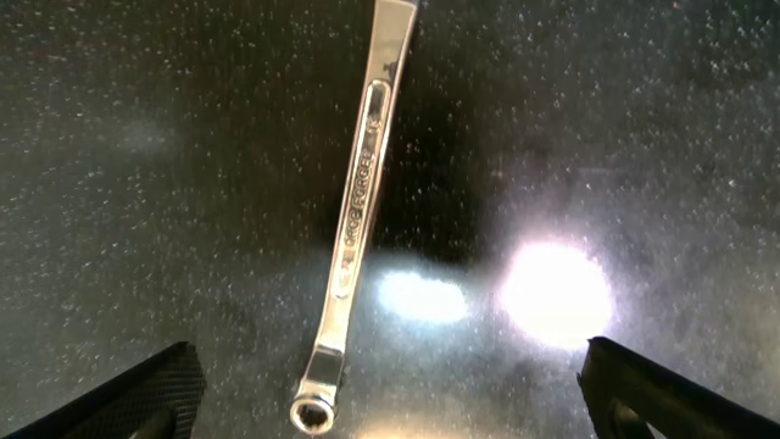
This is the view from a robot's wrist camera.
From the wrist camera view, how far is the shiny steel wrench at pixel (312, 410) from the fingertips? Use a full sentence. Measured from the fingertips, the shiny steel wrench at pixel (312, 410) is 9.0 centimeters away.
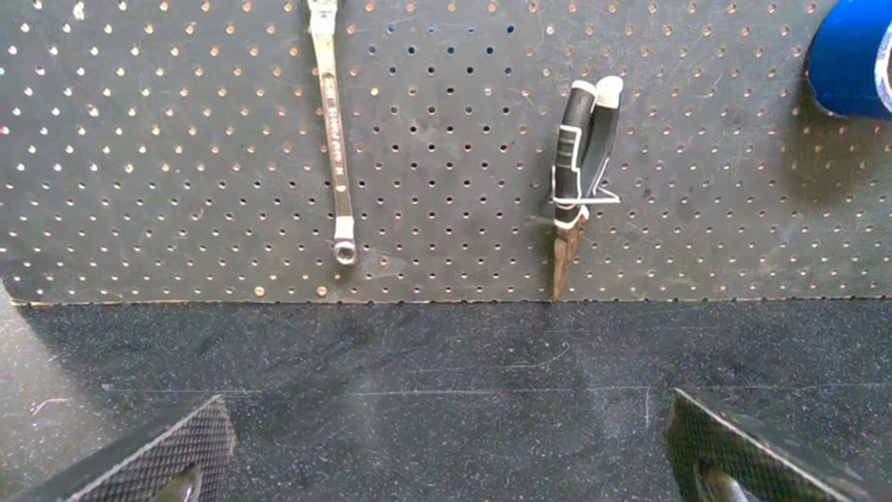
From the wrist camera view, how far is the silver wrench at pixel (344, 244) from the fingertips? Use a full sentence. Measured from the fingertips, the silver wrench at pixel (344, 244) is 25.6 centimeters away.
